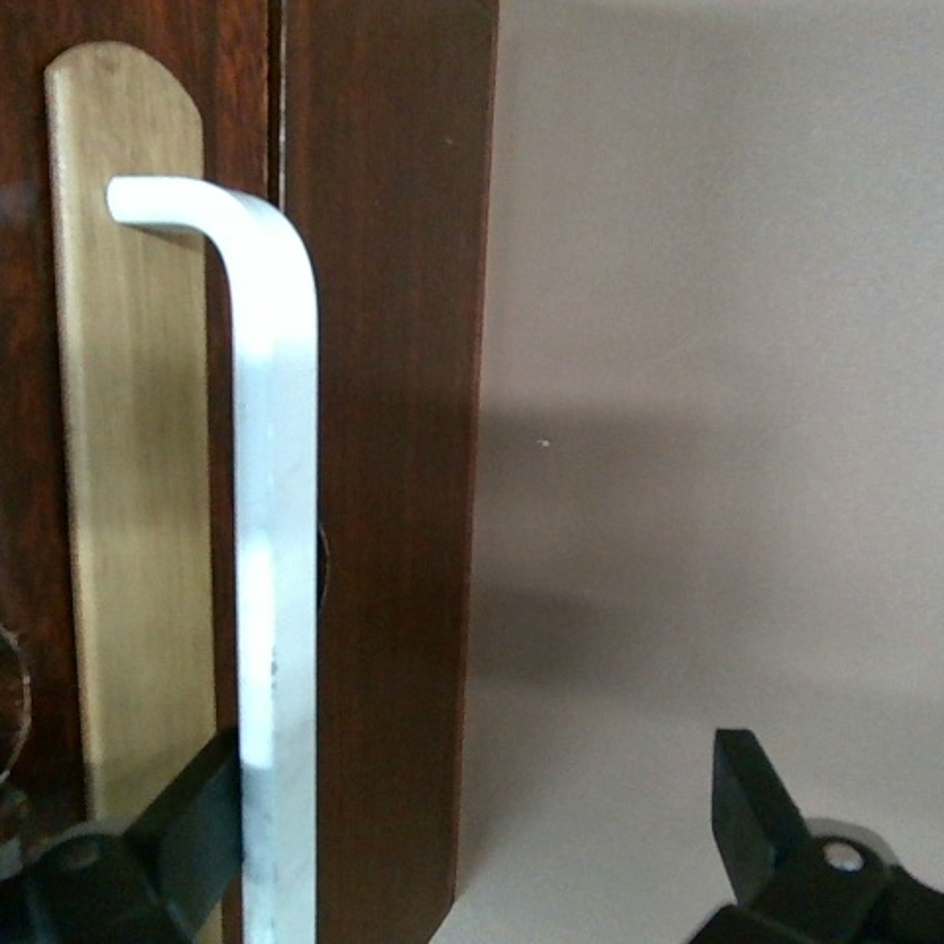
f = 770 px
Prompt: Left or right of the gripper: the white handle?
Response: left

